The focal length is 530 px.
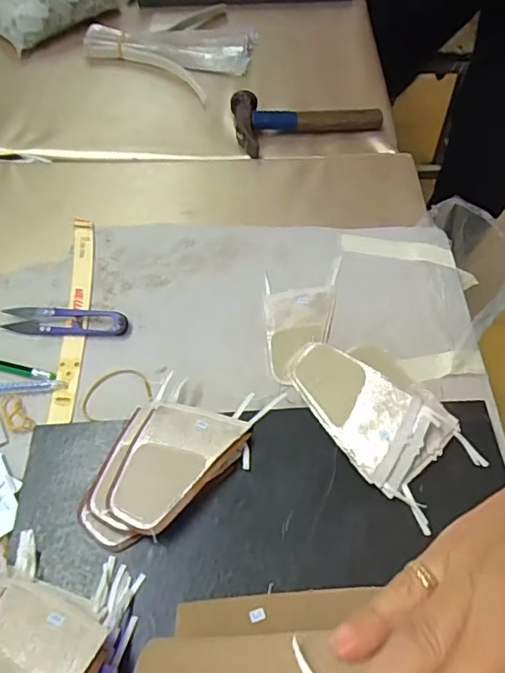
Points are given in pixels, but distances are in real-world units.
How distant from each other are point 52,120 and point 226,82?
20.7 cm

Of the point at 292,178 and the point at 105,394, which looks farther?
the point at 292,178

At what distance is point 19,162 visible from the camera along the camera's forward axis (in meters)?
0.530

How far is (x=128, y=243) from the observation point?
1.533ft

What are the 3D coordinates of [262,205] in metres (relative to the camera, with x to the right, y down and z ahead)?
(0.009, -0.126, 0.501)

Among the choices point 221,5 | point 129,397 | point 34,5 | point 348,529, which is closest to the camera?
point 348,529

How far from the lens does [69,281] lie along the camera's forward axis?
0.444 meters

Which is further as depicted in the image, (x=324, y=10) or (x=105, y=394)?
(x=324, y=10)

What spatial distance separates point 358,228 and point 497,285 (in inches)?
5.71

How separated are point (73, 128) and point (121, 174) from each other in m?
0.104

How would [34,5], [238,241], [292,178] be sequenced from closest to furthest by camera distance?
[238,241], [292,178], [34,5]

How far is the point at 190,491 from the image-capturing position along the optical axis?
31.6 centimetres

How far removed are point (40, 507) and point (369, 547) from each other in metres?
0.199

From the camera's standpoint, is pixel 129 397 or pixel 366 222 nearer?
pixel 129 397

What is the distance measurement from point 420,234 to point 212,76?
1.090ft

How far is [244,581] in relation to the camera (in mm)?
305

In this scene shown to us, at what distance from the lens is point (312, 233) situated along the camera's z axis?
47.4 centimetres

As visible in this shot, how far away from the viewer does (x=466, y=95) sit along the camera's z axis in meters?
1.141

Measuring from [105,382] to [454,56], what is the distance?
40.61 inches

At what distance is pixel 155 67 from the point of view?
0.621 metres

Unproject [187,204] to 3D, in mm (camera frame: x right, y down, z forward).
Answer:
(-63, -127, 497)

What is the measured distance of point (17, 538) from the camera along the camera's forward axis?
1.034ft

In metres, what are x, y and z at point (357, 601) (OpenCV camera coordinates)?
(0.056, 0.141, 0.291)
